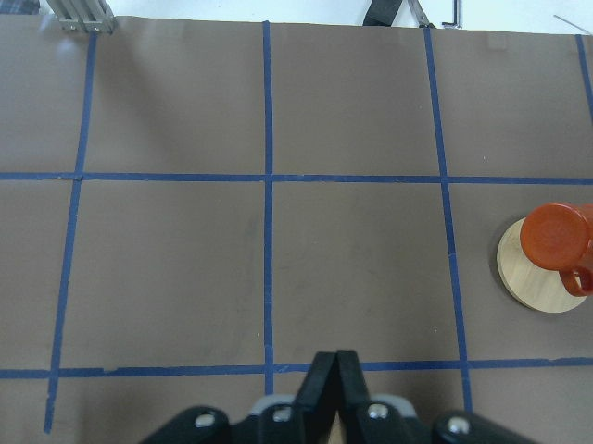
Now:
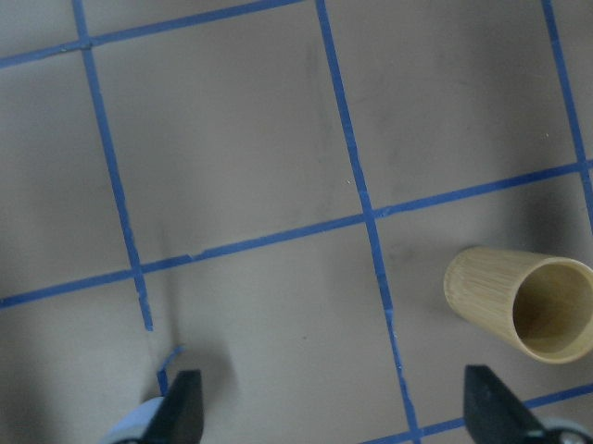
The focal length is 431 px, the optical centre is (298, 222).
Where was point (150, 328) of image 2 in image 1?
[48, 431]
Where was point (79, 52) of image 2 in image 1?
[71, 181]
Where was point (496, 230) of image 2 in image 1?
hidden
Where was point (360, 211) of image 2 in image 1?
[263, 363]
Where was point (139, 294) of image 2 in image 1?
[49, 395]
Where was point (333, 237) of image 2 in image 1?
[233, 381]
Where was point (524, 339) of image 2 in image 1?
out of view
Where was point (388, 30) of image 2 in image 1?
[318, 217]
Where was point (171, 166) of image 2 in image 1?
[113, 288]
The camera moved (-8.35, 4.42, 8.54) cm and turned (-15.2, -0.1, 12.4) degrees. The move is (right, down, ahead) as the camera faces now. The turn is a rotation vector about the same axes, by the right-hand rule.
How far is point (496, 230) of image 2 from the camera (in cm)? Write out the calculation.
In image 1: hidden, so can't triangulate
Depth by eye ≈ 45.2 cm
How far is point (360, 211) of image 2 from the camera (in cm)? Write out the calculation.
In image 1: (263, 363)
Lens distortion: small
Without the rotation = (263, 363) rotated by (15.2, 0.1, -12.4) degrees = (283, 249)
Parallax in x = 283 − 360 = -77 px
Pixels from centre = 283 − 298 = -15 px
Depth = (focal length × move right − pixels from centre × move ahead) / parallax = (431 × (-8.35) − (-15) × 8.54) / (-77) = (-3598.85 − (-128.1)) / (-77) = -3470.75 / (-77) = 45.1 cm
